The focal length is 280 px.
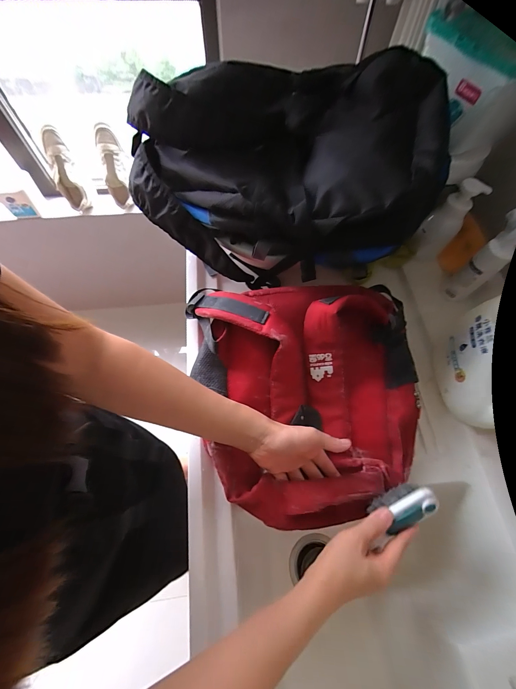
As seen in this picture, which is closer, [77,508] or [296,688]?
[77,508]

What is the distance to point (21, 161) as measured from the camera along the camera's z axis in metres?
0.956

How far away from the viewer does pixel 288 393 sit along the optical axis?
432 millimetres

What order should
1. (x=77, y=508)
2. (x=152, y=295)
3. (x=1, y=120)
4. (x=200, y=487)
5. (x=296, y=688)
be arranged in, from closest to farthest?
1. (x=77, y=508)
2. (x=200, y=487)
3. (x=296, y=688)
4. (x=1, y=120)
5. (x=152, y=295)

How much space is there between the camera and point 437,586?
46.7cm

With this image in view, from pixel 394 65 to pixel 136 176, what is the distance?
429 mm

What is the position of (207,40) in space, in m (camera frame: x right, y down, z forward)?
(-0.145, -0.870, 0.813)

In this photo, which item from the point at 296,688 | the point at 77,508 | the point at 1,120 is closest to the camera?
the point at 77,508

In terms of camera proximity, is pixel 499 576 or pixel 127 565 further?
pixel 127 565

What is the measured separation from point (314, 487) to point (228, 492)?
12.0 centimetres

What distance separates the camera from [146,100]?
0.402m

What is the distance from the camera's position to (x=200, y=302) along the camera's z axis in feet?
1.441

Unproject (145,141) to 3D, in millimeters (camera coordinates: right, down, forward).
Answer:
(-190, -344, 481)

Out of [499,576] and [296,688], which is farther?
[296,688]

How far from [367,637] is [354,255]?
2.177 ft

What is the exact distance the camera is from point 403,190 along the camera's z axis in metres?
0.342

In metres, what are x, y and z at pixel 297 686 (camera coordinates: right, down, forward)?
(0.065, 0.569, 0.473)

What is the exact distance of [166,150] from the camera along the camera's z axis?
1.514 feet

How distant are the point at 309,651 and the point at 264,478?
38.7cm

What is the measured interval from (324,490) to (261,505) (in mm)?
89

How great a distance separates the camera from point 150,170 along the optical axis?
45.8 cm

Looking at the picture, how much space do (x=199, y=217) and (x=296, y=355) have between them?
268 mm

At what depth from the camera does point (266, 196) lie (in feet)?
1.306
